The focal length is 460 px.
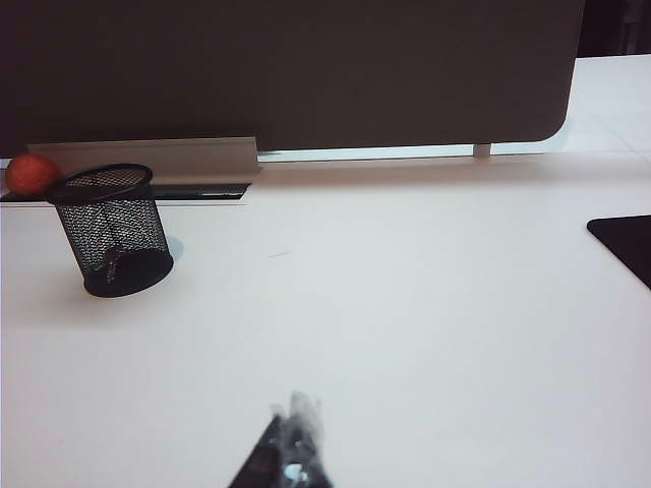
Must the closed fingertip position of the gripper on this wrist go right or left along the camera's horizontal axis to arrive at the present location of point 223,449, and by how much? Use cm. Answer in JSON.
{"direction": "left", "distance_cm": 5.6}

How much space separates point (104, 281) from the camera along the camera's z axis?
43.1 cm

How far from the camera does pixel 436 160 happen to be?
671 mm

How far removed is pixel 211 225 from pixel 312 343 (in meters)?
0.25

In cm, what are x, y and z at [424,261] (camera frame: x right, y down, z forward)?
(8.9, 1.8, 44.0)

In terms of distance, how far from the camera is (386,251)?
18.24 inches

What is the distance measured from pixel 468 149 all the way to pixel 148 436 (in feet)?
1.87

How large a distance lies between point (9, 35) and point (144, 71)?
8.01 inches

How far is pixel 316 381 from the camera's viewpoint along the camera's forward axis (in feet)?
1.05

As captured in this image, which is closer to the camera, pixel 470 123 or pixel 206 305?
pixel 206 305

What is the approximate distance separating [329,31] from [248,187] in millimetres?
230

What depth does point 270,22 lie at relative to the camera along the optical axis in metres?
0.60

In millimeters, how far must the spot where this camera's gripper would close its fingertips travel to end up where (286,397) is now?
225

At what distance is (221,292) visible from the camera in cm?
42.3

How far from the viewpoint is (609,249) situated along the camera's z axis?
43.1 cm

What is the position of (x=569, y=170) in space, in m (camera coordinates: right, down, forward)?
(0.308, -0.094, 0.601)

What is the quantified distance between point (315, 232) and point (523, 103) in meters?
0.34

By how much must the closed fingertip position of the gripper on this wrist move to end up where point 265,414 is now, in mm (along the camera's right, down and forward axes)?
(-33, 73, 203)

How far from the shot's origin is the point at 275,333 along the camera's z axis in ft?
1.20

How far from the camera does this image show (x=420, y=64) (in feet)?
1.98

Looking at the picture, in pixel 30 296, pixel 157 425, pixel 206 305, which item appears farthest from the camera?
pixel 30 296

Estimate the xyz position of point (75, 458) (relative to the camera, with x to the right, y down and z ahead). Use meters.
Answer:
(-0.155, 0.131, 0.281)

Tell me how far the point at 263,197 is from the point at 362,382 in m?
0.35

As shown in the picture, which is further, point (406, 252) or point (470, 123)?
point (470, 123)

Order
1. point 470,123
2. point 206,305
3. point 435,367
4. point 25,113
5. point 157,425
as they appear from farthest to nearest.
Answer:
point 25,113 → point 470,123 → point 206,305 → point 435,367 → point 157,425

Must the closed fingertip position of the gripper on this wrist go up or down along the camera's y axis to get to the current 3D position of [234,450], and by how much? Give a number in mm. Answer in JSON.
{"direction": "down", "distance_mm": 87}

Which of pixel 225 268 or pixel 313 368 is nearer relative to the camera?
pixel 313 368
